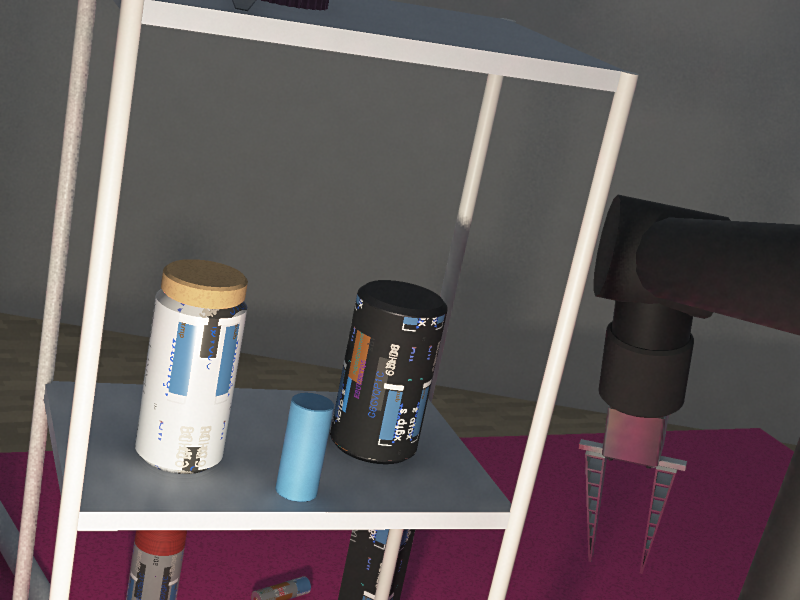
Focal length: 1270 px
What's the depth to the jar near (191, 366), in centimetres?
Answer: 81.9
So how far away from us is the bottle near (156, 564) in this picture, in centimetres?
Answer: 119.0
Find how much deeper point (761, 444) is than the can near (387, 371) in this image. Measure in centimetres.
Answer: 109.4
